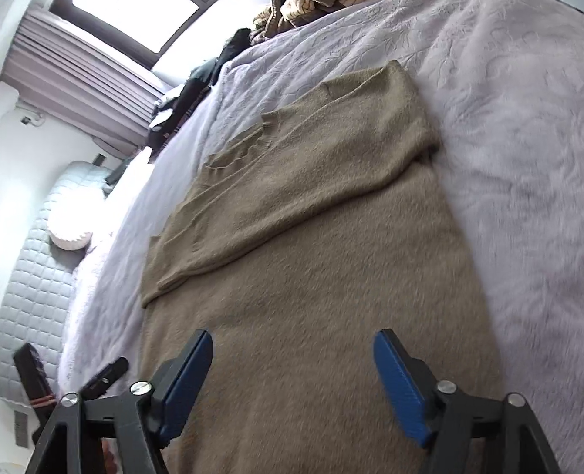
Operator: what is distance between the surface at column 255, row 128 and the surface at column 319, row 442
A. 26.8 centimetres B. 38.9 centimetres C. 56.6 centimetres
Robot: B
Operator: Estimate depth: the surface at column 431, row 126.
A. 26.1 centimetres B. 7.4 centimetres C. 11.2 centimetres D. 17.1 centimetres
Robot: D
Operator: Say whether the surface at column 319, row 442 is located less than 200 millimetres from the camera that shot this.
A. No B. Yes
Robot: B
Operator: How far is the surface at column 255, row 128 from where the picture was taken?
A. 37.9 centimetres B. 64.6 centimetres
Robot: A
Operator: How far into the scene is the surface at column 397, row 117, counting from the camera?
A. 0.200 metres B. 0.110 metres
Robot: A
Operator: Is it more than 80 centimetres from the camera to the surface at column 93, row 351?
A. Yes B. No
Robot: B
